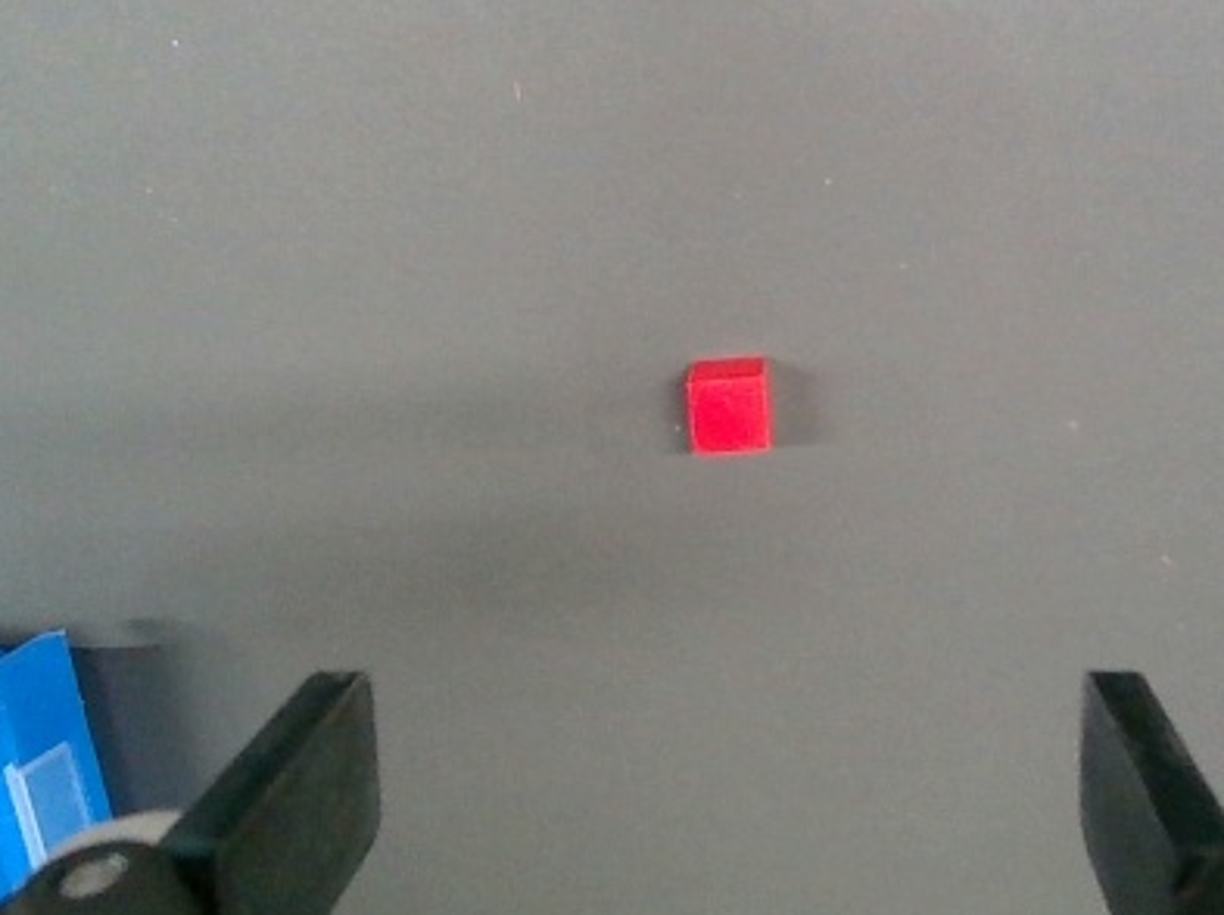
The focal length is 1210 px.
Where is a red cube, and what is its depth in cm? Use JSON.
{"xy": [730, 418], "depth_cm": 54.3}
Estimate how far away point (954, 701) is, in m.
0.61
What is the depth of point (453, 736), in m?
0.61
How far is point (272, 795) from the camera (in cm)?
12.2
